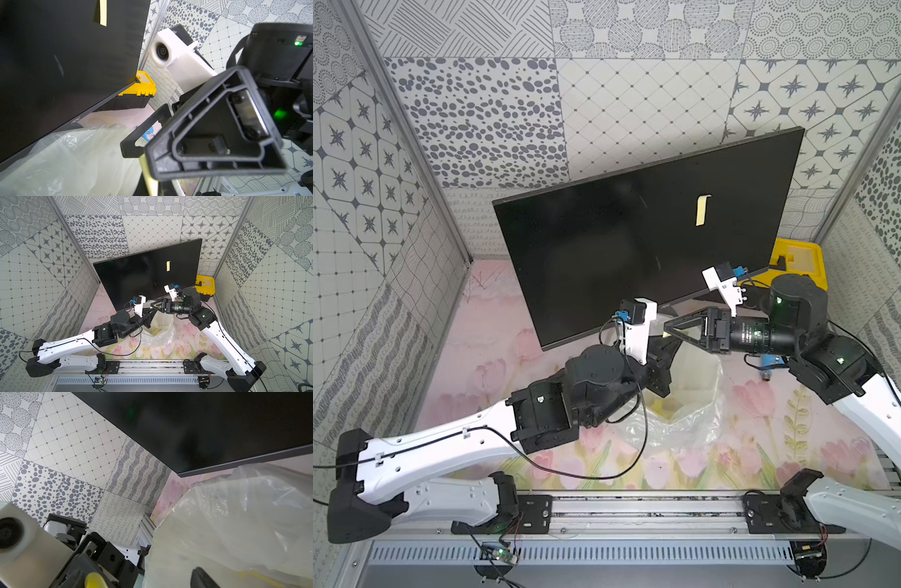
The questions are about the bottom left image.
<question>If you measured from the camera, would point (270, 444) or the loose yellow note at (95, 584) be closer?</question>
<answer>the loose yellow note at (95, 584)</answer>
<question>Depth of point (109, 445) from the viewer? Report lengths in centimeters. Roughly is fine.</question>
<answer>69 cm</answer>
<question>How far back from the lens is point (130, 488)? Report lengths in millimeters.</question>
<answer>791 mm</answer>
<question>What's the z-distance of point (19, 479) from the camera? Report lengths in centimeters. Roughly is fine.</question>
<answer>56 cm</answer>
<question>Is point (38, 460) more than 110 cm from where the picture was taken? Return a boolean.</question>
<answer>false</answer>
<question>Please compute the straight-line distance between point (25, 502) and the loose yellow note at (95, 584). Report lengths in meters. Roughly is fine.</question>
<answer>0.72 m</answer>
